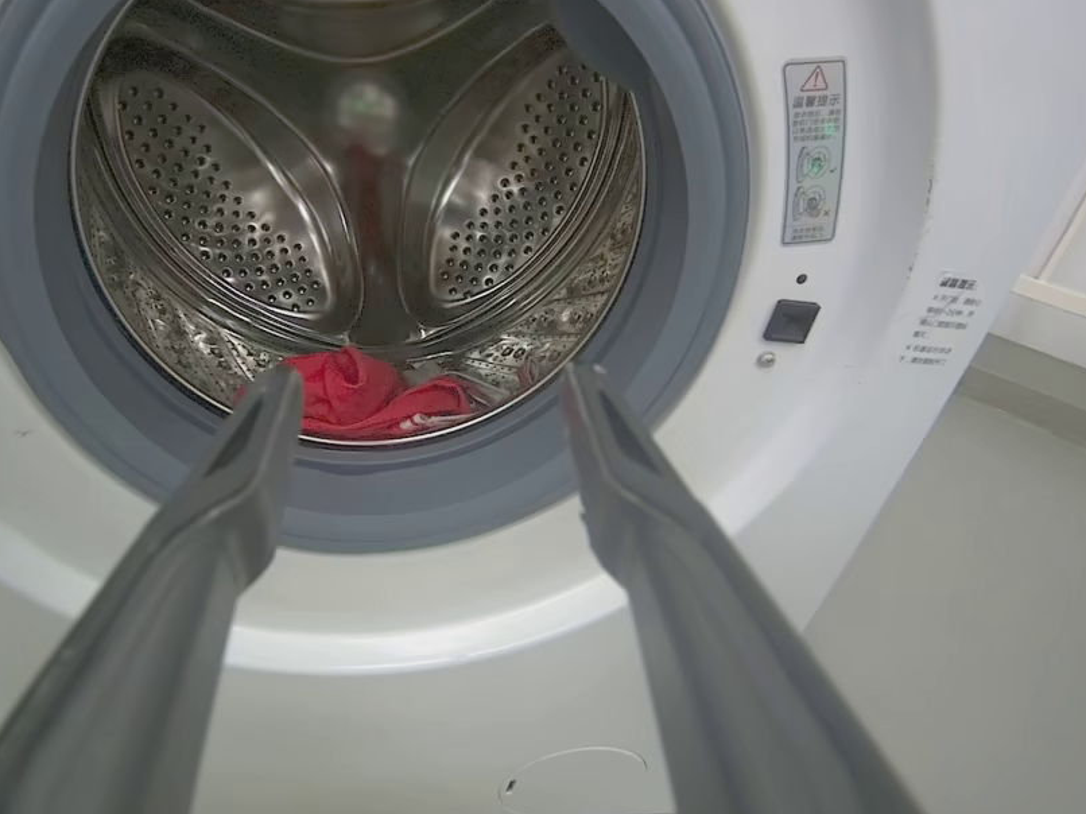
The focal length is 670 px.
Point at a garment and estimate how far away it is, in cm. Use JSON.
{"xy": [361, 400], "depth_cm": 43.5}
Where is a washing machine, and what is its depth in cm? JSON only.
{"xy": [314, 189], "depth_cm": 65.1}
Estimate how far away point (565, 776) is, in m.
0.493
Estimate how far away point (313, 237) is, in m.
0.680
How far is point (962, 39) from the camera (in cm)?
24.8
